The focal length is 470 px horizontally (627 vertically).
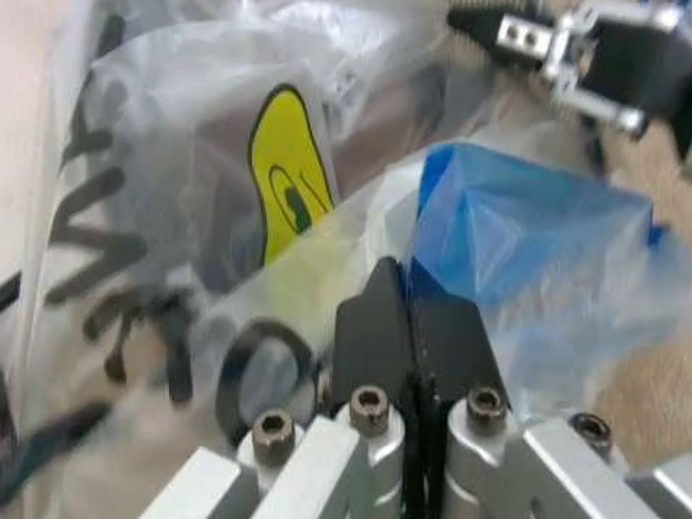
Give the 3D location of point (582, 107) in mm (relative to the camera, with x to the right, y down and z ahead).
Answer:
(115, -55, 228)

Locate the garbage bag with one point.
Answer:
(185, 150)

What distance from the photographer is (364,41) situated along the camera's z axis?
25.2 cm

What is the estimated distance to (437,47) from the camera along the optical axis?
27.7 cm

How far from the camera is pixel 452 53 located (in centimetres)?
28.1

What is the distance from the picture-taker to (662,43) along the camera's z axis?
199mm

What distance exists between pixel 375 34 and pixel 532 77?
9.2cm

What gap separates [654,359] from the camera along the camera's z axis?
62.5cm

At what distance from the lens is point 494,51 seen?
26.8cm

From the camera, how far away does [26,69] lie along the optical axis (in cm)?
39.3

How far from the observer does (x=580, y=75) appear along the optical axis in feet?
0.765

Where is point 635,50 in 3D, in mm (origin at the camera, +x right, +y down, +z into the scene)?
(128, -69, 207)
